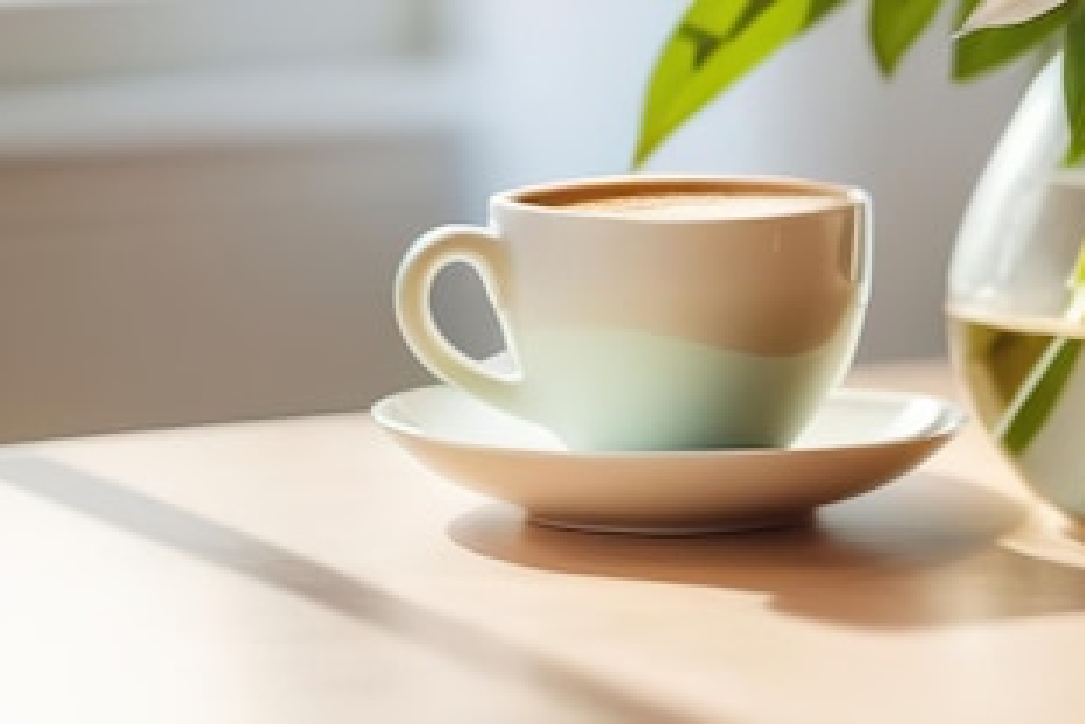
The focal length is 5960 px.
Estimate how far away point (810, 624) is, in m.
1.438
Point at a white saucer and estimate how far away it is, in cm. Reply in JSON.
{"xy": [673, 477], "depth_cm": 153.2}
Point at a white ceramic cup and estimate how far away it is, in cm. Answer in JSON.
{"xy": [656, 306], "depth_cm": 153.4}
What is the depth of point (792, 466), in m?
1.543
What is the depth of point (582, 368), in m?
1.546
